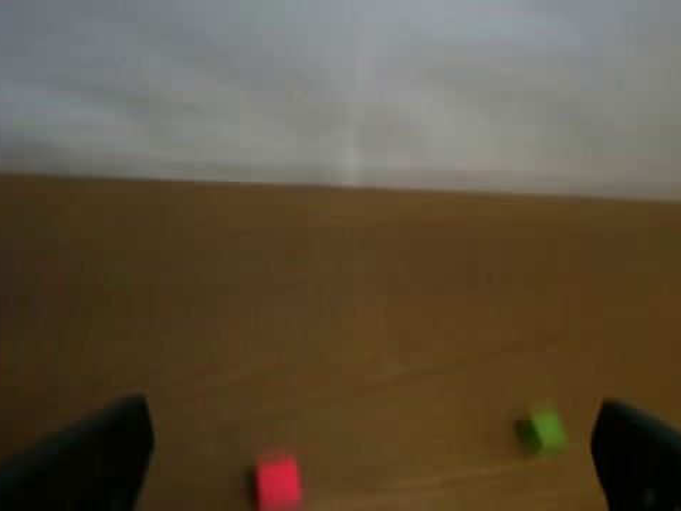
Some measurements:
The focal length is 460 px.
z offset the spot at (x=169, y=22) from the green cube @ (x=541, y=429) (cm): 6.6
the red cube @ (x=277, y=480) vs the spot at (x=67, y=257) closest: red cube @ (x=277, y=480)
the red cube @ (x=277, y=480) → the green cube @ (x=541, y=429) length (cm): 22.3
distance camera to the spot at (x=605, y=199) (cm): 71.8
